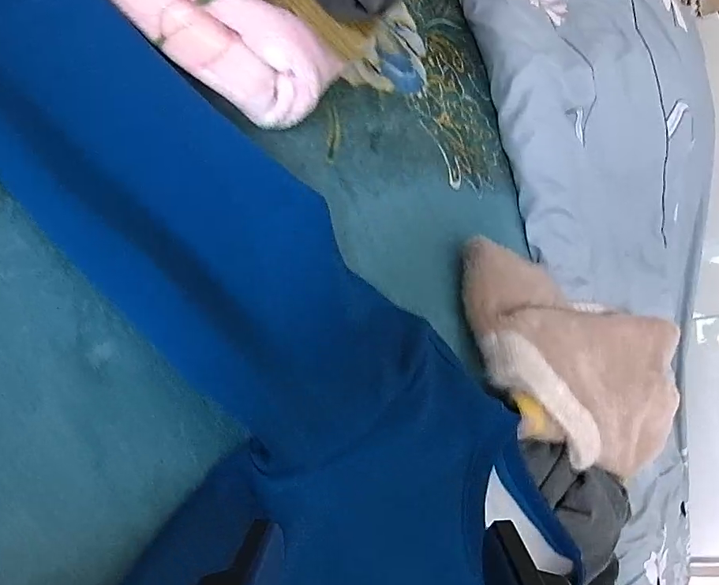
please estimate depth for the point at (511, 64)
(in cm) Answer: 53.1 centimetres
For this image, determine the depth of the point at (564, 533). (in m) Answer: 0.353 metres
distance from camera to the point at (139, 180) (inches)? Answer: 7.6 inches
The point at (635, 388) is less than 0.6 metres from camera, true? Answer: yes
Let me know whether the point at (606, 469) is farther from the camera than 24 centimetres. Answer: yes
